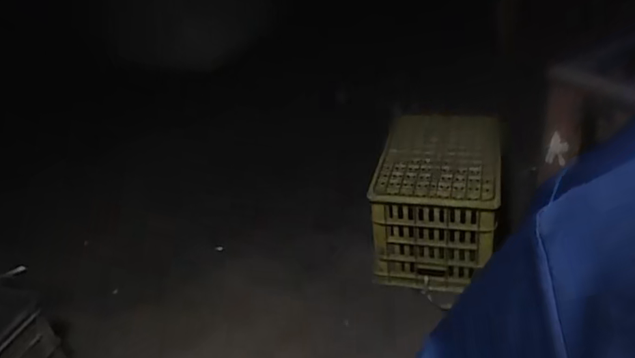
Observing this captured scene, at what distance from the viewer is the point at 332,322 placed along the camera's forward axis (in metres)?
1.33

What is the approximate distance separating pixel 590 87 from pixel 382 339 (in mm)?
837

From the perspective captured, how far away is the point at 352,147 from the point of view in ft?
4.71

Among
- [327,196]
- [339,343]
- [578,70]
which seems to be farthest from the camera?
[327,196]

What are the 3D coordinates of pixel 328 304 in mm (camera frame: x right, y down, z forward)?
(30, 323, 1349)

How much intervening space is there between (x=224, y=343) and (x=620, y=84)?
3.510 feet

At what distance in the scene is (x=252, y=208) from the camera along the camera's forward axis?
1529 mm

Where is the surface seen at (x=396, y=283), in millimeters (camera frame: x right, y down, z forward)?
(206, 273, 1353)

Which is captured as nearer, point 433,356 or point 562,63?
point 433,356

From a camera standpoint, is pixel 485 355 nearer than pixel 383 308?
Yes

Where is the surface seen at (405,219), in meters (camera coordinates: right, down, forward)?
(0.211, 0.097, 1.234)

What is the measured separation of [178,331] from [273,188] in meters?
0.45

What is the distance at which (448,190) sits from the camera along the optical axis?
3.935 ft

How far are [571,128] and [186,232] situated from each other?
3.834ft

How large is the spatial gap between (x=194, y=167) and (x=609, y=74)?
110.7cm

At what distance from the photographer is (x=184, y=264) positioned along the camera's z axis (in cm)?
153.1

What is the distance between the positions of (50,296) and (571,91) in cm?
129.5

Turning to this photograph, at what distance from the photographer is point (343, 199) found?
4.959 feet

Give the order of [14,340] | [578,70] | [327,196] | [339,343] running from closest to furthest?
[578,70] < [14,340] < [339,343] < [327,196]

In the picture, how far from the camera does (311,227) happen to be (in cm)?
154.1

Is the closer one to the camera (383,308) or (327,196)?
(383,308)

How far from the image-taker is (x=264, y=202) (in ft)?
5.00

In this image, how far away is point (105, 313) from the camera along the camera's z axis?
1414mm
